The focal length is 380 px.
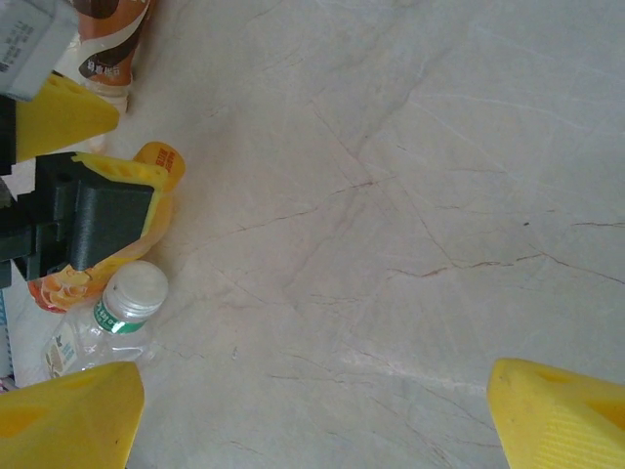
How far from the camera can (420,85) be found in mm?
175

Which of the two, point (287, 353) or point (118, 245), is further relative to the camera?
point (287, 353)

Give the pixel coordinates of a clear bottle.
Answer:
(126, 303)

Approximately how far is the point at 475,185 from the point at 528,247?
0.111ft

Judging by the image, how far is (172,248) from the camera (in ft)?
0.993

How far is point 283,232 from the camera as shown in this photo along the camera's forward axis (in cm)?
23.3

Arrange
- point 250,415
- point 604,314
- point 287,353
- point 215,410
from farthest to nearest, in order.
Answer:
point 215,410
point 250,415
point 287,353
point 604,314

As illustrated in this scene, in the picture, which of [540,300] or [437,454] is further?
[437,454]

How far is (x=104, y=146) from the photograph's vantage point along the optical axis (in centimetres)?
34.5

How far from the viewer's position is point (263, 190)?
23.9 centimetres

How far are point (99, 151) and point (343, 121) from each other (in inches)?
10.09

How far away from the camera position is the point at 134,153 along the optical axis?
0.320 metres

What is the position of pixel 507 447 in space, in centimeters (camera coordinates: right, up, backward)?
(4.5, -4.8, -8.6)

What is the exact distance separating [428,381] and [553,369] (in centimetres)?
11.5

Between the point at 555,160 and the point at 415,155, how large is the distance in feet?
0.185

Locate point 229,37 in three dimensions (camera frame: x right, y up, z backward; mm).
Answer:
(-50, 126, -242)

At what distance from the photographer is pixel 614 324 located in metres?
0.142

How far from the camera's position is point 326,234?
21.5 centimetres
